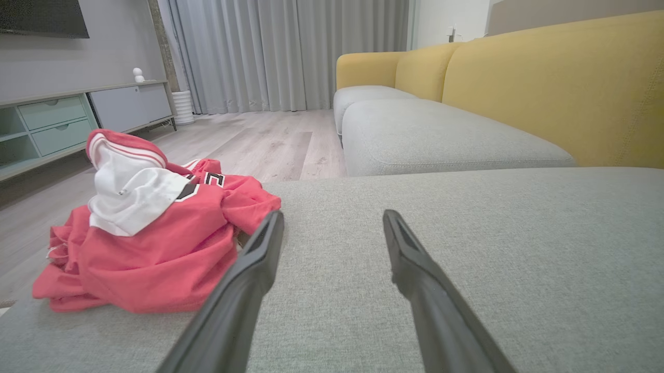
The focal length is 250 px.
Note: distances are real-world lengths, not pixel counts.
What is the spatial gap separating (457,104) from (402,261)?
1.551 m

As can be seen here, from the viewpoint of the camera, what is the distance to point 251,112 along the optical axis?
11.754ft

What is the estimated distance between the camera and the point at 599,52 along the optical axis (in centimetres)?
60.9

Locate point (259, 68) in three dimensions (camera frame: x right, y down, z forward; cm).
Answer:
(-98.0, -175.8, 339.9)

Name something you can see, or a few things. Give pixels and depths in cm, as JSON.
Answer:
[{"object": "TV cabinet", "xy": [63, 118], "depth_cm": 149.2}, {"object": "garment", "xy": [151, 238], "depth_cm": 20.8}]

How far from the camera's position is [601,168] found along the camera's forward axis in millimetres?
462

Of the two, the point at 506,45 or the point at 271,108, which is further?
the point at 271,108

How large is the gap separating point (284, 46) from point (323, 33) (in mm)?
530

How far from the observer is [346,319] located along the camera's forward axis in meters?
0.192

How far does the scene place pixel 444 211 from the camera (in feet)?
1.021

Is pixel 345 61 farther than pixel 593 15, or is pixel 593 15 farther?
pixel 345 61

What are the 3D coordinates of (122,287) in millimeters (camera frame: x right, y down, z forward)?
(-157, 67, 185)

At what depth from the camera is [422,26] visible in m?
2.691

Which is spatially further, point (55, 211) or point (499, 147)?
point (55, 211)

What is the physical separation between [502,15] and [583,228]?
1754mm

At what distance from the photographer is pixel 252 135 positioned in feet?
7.625

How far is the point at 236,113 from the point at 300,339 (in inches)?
150.94

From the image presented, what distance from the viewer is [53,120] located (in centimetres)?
143.6
